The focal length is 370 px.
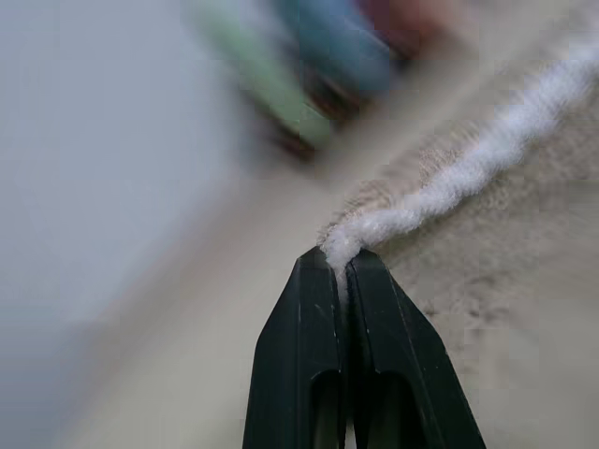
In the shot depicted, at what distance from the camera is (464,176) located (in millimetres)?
91

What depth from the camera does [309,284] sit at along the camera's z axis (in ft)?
0.24

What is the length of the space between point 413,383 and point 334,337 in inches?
0.56

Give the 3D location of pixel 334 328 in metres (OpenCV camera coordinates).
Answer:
(0.006, 0.018, 0.065)

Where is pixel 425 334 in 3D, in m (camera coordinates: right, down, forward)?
(0.023, 0.020, 0.066)

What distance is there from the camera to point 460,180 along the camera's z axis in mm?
91

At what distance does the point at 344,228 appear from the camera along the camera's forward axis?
0.295ft

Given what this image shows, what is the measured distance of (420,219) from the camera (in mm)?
92

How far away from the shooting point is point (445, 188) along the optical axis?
9.1 cm

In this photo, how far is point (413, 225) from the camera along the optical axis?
0.09m

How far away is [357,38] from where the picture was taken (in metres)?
0.33

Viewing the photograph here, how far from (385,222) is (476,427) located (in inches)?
1.84

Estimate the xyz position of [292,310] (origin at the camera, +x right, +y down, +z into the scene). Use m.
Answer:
(-0.001, 0.016, 0.070)

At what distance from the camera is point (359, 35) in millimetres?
328
